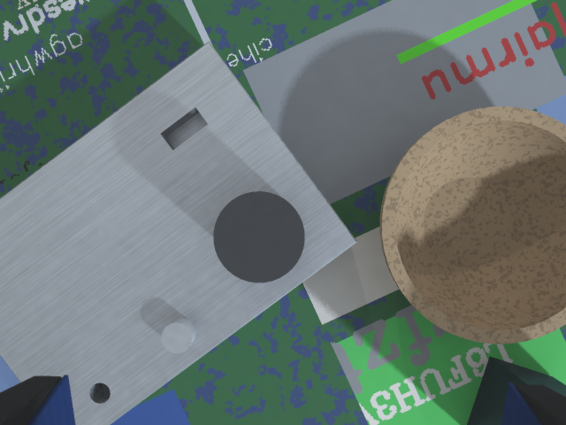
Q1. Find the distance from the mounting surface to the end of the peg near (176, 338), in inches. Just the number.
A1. 0.3

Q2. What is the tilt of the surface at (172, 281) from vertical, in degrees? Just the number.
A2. 90

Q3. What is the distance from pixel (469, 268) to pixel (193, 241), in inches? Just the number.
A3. 4.5

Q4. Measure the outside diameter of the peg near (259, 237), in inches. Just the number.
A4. 1.1

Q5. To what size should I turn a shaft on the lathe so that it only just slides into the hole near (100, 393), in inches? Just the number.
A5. 0.3

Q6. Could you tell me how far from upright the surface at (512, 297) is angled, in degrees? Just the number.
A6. 38

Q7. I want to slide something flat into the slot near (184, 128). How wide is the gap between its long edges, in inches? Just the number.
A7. 0.3

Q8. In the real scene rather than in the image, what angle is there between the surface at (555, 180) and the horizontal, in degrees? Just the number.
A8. 59

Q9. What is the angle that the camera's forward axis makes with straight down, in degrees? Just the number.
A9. 1

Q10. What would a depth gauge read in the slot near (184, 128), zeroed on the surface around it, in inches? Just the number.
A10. 0.3

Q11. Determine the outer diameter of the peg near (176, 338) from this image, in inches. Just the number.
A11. 0.4

